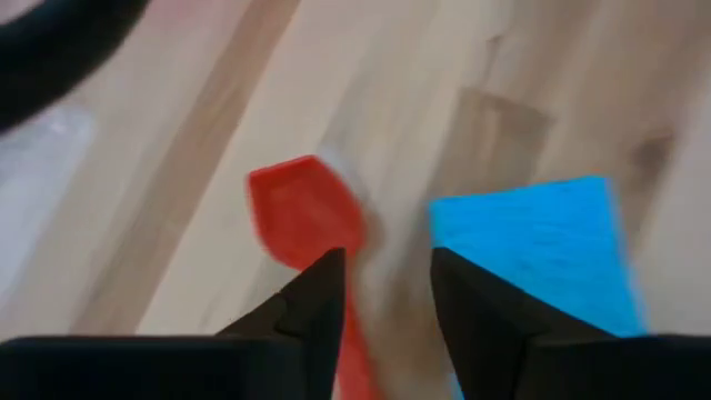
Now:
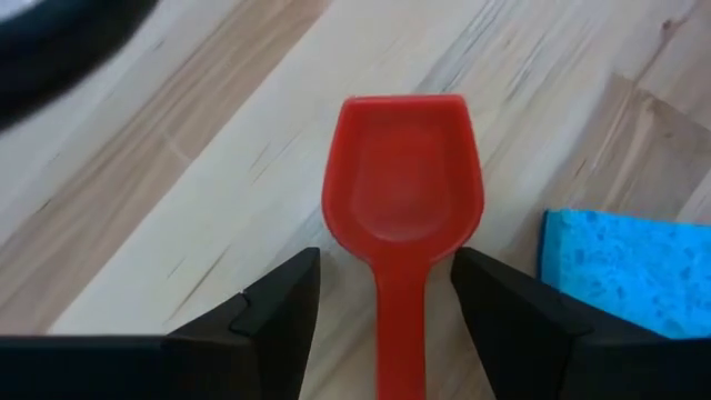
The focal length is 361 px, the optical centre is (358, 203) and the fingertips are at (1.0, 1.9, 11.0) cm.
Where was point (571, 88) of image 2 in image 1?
[434, 106]
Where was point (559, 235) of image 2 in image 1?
[432, 220]
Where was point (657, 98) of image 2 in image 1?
[497, 97]
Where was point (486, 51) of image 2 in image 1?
[368, 97]
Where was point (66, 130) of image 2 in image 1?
[98, 235]
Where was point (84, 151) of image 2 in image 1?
[113, 246]
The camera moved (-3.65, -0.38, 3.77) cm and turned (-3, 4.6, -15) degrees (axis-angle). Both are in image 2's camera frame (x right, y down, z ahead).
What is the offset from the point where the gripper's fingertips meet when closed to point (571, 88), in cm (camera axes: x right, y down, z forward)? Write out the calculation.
Match in image 1: (434, 106)
Lens distortion: small
Corrected for the turn = (434, 106) rotated by (3, -4.6, 15) degrees = (430, 107)
Parallax in x = 430 - 571 = -141 px
Pixels from centre = 430 - 358 = 72 px
Depth = (focal length * move right - pixels from centre * move ahead) / parallax = (361 * (-3.65) - 72 * 3.77) / (-141) = (-1317.65 - 271.44) / (-141) = -1589.09 / (-141) = 11.3 cm
Right of the camera = (x - centre x) * depth / focal length = (571 - 358) * 11.3 / 361 = 6.7 cm
Down from the camera = (y - centre y) * depth / focal length = (88 - 203) * 11.3 / 361 = -3.6 cm
From the fingertips = (right, down, depth) - fingertips = (6.7, -3.6, 11.3) - (1.0, 1.9, 11.0) = (5.7, -5.5, 0.3) cm
Would closing now pinch that exact spot? no
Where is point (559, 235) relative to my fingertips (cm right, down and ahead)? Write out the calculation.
Match in image 1: (432, 220)
Lens distortion: small
Corrected for the turn = (432, 220) rotated by (3, -4.6, 15) degrees = (398, 216)
Parallax in x = 398 - 559 = -161 px
Pixels from centre = 398 - 358 = 40 px
Depth = (focal length * move right - pixels from centre * move ahead) / parallax = (361 * (-3.65) - 40 * 3.77) / (-161) = (-1317.65 - 150.8) / (-161) = -1468.45 / (-161) = 9.1 cm
Right of the camera = (x - centre x) * depth / focal length = (559 - 358) * 9.1 / 361 = 5.1 cm
Down from the camera = (y - centre y) * depth / focal length = (235 - 203) * 9.1 / 361 = 0.8 cm
From the fingertips = (right, down, depth) - fingertips = (5.1, 0.8, 9.1) - (1.0, 1.9, 11.0) = (4.1, -1.1, -1.9) cm
Would closing now pinch that exact spot? maybe
